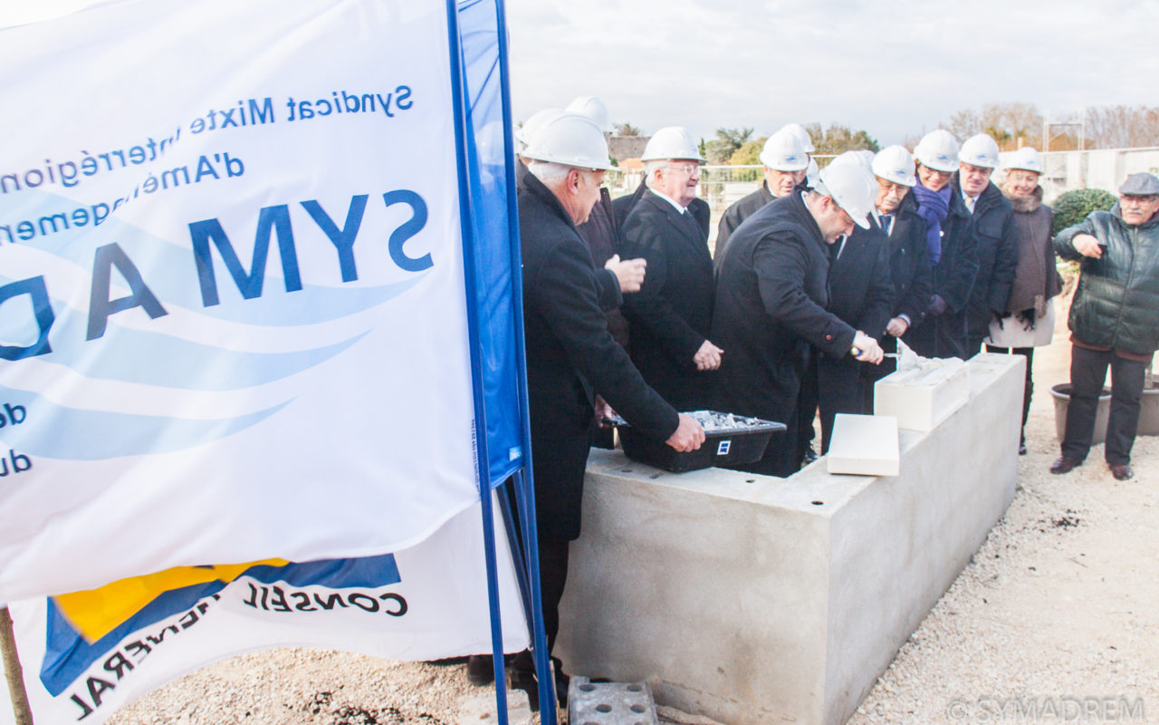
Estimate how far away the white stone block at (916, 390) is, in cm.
350.2
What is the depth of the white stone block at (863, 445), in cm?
297.9
